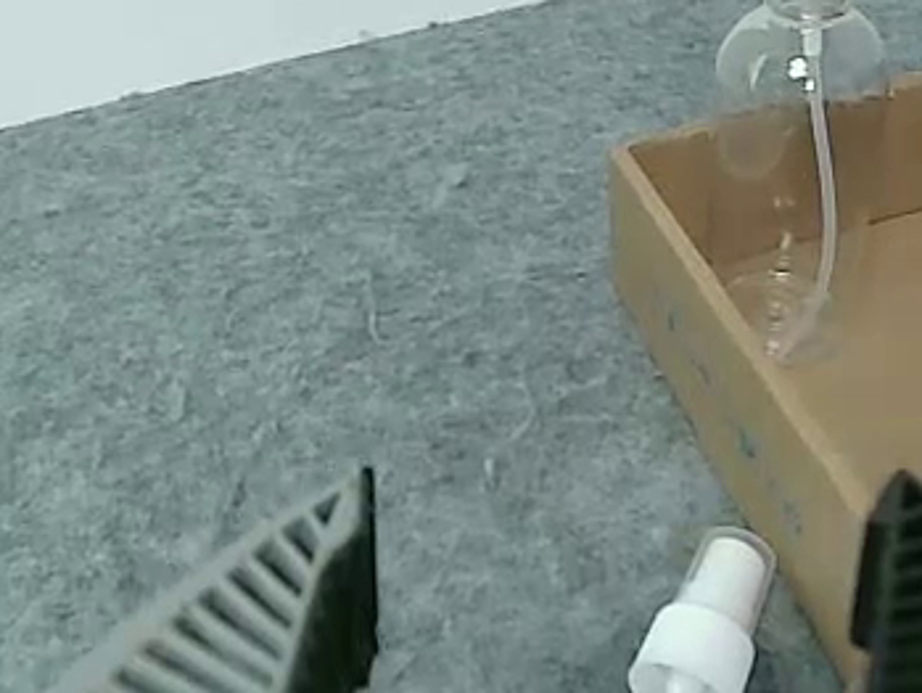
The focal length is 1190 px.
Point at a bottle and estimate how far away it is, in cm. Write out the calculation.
Location: (801, 64)
Edge pixels: (716, 72), (888, 80)
Span in the image = sqrt((888 - 716)^2 + (80 - 72)^2) = 172 px
Actual span ≈ 3.9 cm
Distance from the camera = focal length * actual span / span in the image = 1190 * 3.9 / 172 = 27.0 cm
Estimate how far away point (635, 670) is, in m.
0.236
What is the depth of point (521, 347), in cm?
31.6
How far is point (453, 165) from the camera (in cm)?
38.3
